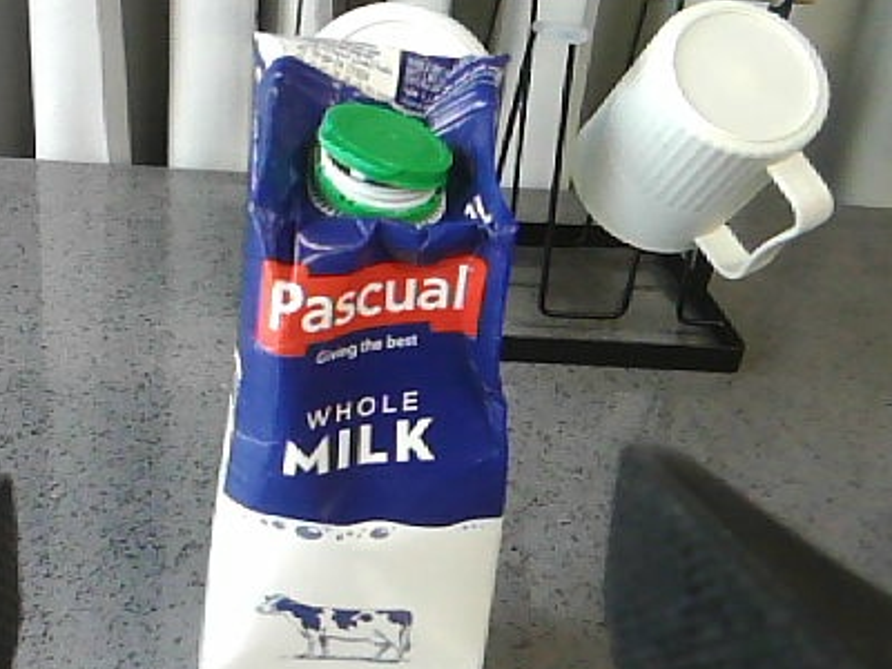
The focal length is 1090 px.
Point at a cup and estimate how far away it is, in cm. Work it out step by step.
Location: (712, 112)
Edges: (645, 249), (809, 40)
Apparent size = sqrt((809 - 645)^2 + (249 - 40)^2) = 266 px
Physical size ≈ 11.5 cm
Distance from the camera = focal length * physical size / apparent size = 1090 * 11.5 / 266 = 47.1 cm
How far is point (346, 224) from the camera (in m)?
0.230
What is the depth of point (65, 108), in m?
0.675
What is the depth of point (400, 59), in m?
0.272
